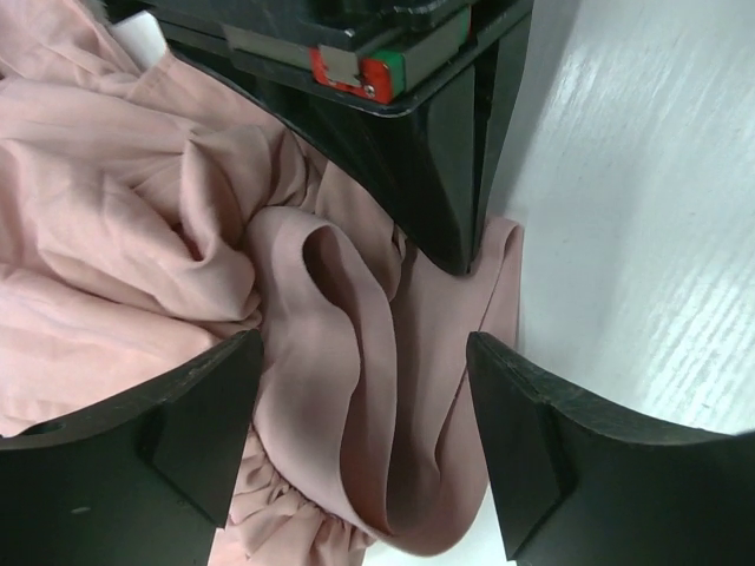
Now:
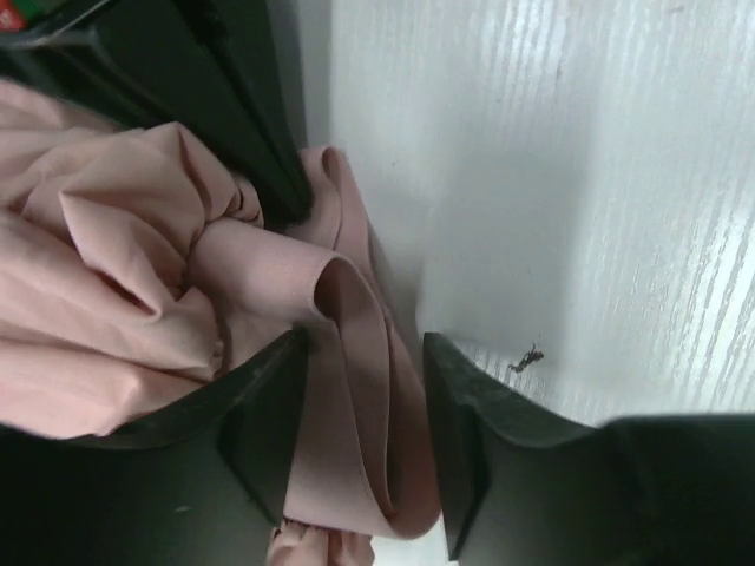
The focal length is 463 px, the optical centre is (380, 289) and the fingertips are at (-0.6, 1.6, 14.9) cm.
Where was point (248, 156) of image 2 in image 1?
[458, 211]
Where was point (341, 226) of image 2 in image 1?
[494, 290]
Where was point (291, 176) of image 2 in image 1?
[475, 235]
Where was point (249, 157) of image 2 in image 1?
[458, 212]
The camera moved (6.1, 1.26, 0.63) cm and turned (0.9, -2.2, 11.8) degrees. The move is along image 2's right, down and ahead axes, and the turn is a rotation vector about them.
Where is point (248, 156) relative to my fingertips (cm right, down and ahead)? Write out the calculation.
In image 1: (458, 211)
Lens distortion: small
Corrected for the turn = (458, 211) rotated by (-0.9, 2.2, -11.8) degrees = (459, 202)
Parallax in x = 459 − 248 = 211 px
Pixels from centre = 459 − 380 = 79 px
Depth = (focal length × move right − pixels from centre × move ahead) ÷ parallax = (463 × 6.1 − 79 × 0.63) ÷ 211 = (2824.3 − 49.77) ÷ 211 = 2774.53 ÷ 211 = 13.1 cm
Right of the camera = (x − centre x) × depth ÷ focal length = (248 − 380) × 13.1 ÷ 463 = -3.7 cm
Down from the camera = (y − centre y) × depth ÷ focal length = (156 − 289) × 13.1 ÷ 463 = -3.8 cm
Offset = (right, down, depth) − fingertips = (-3.7, -3.8, 13.1) − (-0.6, 1.6, 14.9) = (-3.1, -5.4, -1.8) cm
Between the fingers? no
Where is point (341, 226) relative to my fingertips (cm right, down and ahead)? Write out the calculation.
In image 1: (494, 290)
Lens distortion: small
Corrected for the turn = (494, 290) rotated by (-0.9, 2.2, -11.8) degrees = (511, 272)
Parallax in x = 511 − 341 = 170 px
Pixels from centre = 511 − 380 = 131 px
Depth = (focal length × move right − pixels from centre × move ahead) ÷ parallax = (463 × 6.1 − 131 × 0.63) ÷ 170 = (2824.3 − 82.53) ÷ 170 = 2741.77 ÷ 170 = 16.1 cm
Right of the camera = (x − centre x) × depth ÷ focal length = (341 − 380) × 16.1 ÷ 463 = -1.4 cm
Down from the camera = (y − centre y) × depth ÷ focal length = (226 − 289) × 16.1 ÷ 463 = -2.2 cm
Offset = (right, down, depth) − fingertips = (-1.4, -2.2, 16.1) − (-0.6, 1.6, 14.9) = (-0.8, -3.8, 1.2) cm
Between the fingers? no
